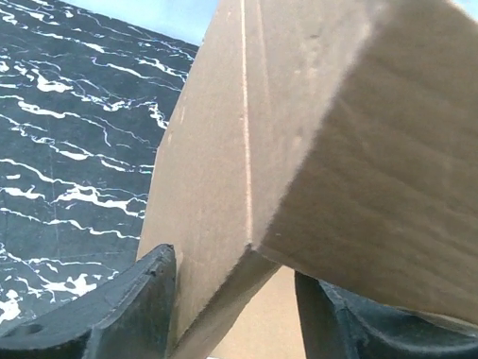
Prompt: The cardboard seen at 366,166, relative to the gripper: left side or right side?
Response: right

